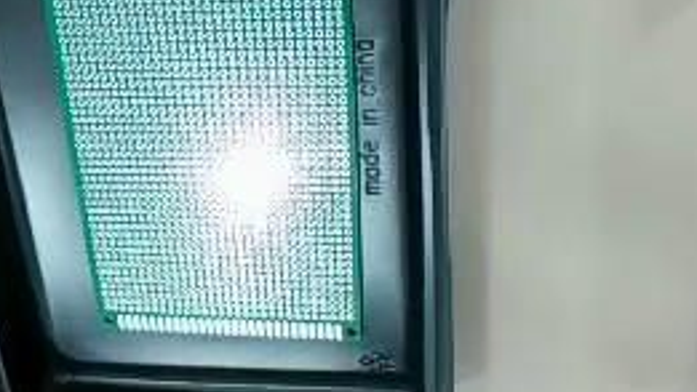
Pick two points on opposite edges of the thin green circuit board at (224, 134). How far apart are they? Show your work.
True span ≈ 7.7 cm
Opposite edges: (70, 141), (350, 129)
Apparent span = √((350 - 70)² + (141 - 129)²) = 280 px
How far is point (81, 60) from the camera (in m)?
0.249
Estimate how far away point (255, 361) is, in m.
0.284
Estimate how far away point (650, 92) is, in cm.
22.6
